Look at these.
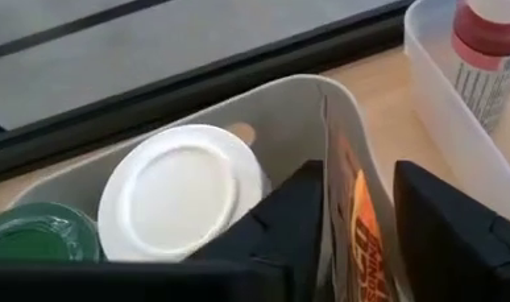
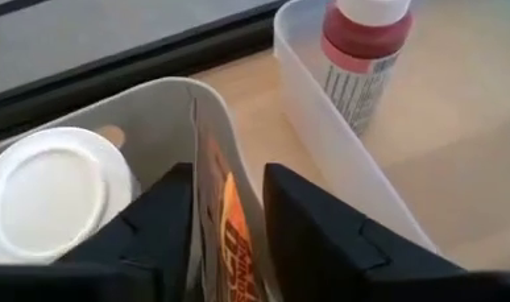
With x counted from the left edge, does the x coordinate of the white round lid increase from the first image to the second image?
no

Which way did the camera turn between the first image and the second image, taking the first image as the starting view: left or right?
right

